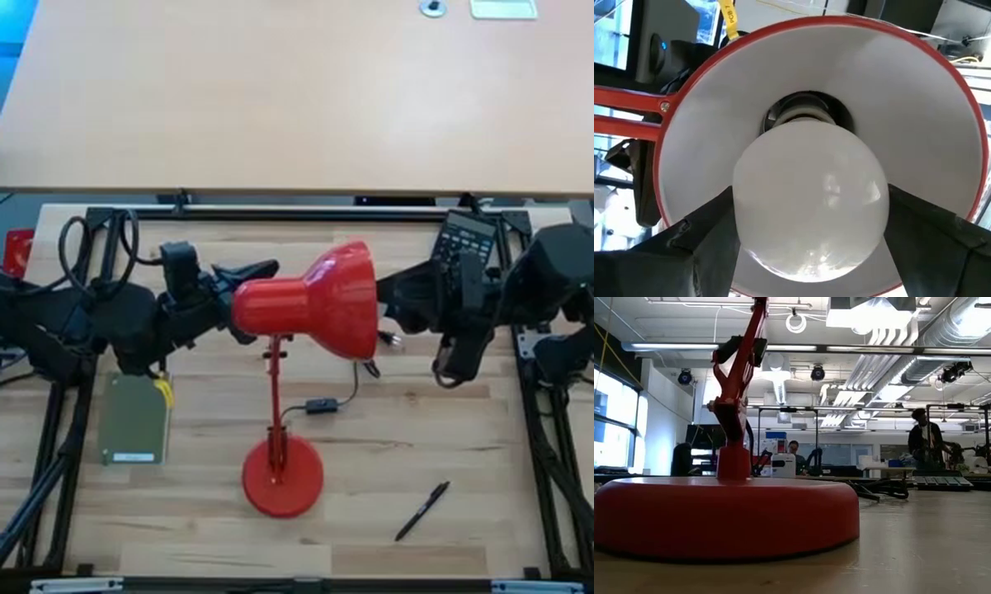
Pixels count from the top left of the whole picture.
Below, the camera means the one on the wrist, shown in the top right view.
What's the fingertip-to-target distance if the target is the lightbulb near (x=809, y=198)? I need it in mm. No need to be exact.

approx 24mm

